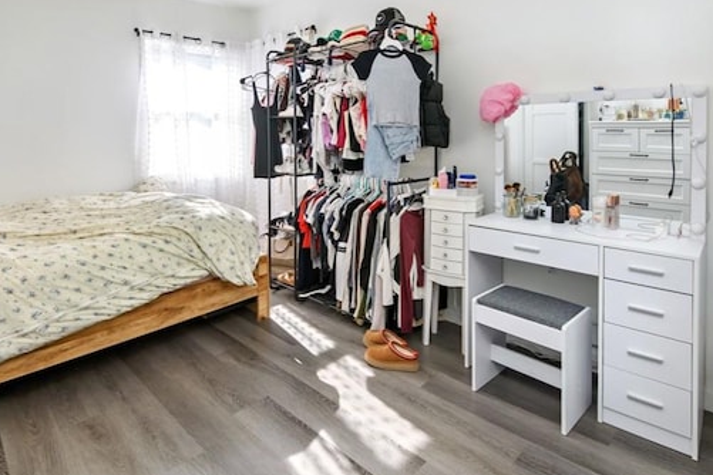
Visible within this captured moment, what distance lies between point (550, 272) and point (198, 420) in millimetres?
1975

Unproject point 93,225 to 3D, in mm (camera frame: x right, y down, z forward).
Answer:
(-1511, -67, 2772)

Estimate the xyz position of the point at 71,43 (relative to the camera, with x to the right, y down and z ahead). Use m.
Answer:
(-2.27, -1.55, 3.90)

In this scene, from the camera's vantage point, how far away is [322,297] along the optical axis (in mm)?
3660

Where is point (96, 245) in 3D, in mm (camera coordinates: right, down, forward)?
(-1373, 43, 2544)

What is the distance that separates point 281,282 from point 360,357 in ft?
4.65

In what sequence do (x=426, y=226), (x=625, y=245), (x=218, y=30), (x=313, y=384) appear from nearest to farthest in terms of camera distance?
1. (x=625, y=245)
2. (x=313, y=384)
3. (x=426, y=226)
4. (x=218, y=30)

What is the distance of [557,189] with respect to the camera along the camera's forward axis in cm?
259

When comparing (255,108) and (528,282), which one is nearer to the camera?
(528,282)

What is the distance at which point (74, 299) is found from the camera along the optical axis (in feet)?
7.80

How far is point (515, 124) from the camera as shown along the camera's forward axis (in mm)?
2787

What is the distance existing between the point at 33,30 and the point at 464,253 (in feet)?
11.9

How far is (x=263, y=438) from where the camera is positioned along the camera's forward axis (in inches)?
80.2

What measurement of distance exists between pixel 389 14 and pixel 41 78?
9.00ft

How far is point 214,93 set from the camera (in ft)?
15.3

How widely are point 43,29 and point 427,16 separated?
9.58 ft

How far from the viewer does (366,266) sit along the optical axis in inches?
122

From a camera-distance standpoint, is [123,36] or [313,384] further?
[123,36]

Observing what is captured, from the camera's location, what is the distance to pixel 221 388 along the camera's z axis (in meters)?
2.45

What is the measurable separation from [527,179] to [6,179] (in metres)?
3.73

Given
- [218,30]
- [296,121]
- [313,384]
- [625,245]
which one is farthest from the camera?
[218,30]

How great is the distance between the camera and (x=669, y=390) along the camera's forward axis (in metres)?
1.92

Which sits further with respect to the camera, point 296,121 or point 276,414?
point 296,121
